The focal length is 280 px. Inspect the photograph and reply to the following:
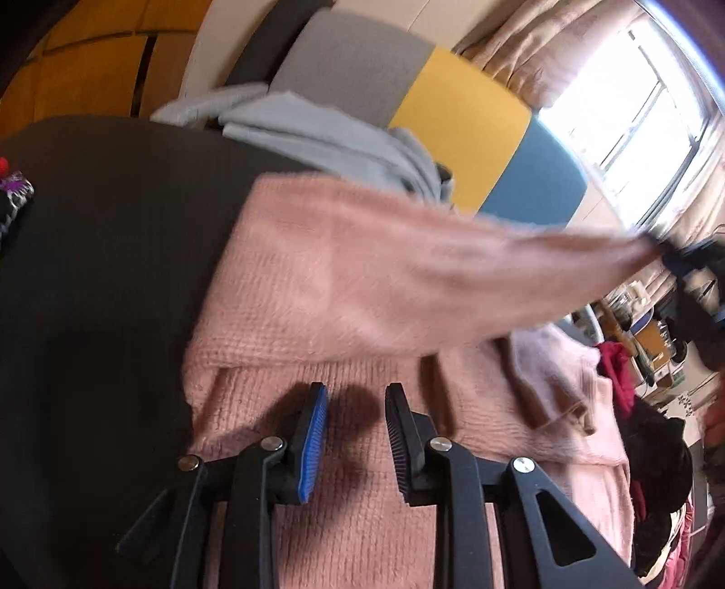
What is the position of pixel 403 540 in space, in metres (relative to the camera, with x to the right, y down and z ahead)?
(0.020, 0.099, 0.093)

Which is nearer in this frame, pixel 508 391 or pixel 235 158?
pixel 508 391

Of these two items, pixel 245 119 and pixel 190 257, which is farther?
pixel 245 119

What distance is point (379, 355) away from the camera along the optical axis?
0.145 meters

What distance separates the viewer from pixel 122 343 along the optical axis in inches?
4.09

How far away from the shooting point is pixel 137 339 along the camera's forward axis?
0.360 ft

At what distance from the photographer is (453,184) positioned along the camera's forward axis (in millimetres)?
663

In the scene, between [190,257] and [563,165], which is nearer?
[190,257]

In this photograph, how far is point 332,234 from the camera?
0.593 feet

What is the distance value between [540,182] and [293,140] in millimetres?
795

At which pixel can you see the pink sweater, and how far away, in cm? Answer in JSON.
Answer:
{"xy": [344, 289], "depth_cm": 15.5}

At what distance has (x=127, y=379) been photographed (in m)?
0.097

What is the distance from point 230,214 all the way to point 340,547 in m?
0.222

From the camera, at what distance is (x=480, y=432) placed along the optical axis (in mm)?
141

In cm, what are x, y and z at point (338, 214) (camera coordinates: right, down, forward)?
(-1.4, -7.4, 19.5)

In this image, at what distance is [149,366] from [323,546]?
0.112m

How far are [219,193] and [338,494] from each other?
23.4 centimetres

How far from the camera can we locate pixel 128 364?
0.100 meters
